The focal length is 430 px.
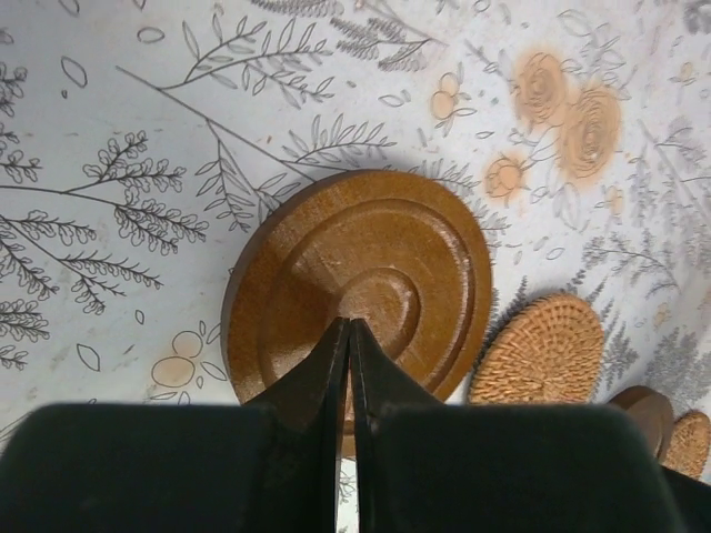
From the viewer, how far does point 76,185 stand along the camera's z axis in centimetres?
11.1

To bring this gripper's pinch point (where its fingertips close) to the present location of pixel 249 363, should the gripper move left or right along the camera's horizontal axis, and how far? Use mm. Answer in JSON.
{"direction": "left", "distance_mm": 31}

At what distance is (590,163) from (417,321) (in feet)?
0.39

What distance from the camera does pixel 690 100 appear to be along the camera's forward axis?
9.10 inches

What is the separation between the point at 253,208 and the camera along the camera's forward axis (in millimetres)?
134

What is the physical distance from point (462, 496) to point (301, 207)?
0.11 metres

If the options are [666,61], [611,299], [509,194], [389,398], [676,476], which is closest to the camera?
[389,398]

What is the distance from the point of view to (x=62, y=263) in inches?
4.49

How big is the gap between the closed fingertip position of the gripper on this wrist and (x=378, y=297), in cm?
1.7

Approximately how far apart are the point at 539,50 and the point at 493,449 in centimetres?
18.4

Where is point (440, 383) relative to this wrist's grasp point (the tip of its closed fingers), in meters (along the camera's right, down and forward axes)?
(0.038, 0.028, 0.033)

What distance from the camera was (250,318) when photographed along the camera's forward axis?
0.13 metres

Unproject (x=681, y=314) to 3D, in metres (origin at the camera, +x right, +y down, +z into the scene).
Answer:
(0.223, 0.029, 0.295)

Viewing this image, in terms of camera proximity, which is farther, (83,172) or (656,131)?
(656,131)

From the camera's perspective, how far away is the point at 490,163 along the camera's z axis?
0.576 feet

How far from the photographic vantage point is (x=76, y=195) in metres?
0.11

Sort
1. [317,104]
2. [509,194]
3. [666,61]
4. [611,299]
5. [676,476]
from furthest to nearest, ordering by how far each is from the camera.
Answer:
[676,476] → [611,299] → [666,61] → [509,194] → [317,104]

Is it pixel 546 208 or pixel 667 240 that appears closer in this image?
pixel 546 208

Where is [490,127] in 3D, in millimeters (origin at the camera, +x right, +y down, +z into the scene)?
(52, -58, 170)

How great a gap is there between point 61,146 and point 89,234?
2.3 centimetres

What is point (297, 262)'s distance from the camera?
0.445 ft

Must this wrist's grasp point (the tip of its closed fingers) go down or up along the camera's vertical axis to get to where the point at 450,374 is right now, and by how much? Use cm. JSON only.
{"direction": "down", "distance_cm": 2.5}

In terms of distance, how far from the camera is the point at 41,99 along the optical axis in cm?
10.3

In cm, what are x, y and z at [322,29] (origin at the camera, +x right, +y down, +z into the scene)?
(-1.1, -7.3, 13.0)

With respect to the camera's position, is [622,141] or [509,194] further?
[622,141]

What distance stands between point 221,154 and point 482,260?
10.6 cm

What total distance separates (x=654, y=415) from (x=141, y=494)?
1.151 ft
